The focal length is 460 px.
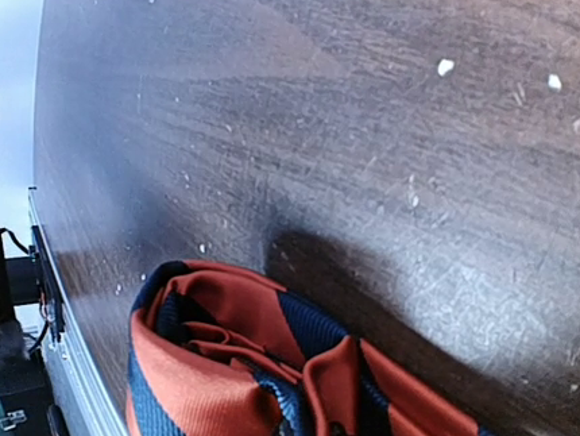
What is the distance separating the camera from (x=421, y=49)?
8.0cm

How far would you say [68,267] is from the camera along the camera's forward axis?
1.325 ft

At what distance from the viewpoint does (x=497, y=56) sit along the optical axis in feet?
0.224

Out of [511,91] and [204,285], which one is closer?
[511,91]

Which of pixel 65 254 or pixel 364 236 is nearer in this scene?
pixel 364 236

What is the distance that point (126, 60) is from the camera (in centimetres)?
21.8

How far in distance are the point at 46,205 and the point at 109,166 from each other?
31.4cm

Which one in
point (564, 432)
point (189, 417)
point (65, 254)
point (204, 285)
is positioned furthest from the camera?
point (65, 254)

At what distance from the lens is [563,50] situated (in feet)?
0.193

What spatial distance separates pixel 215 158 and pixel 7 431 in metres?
0.887

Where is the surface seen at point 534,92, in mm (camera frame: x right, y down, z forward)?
(39, -20, 64)

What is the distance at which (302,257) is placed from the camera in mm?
116

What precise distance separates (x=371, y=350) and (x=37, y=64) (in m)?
0.649

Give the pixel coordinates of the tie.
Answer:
(256, 393)

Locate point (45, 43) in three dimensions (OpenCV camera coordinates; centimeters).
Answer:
(-31.2, -21.6, 49.3)

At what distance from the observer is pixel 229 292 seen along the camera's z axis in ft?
0.386

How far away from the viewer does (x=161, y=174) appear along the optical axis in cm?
18.7

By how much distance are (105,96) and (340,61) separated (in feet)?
0.660
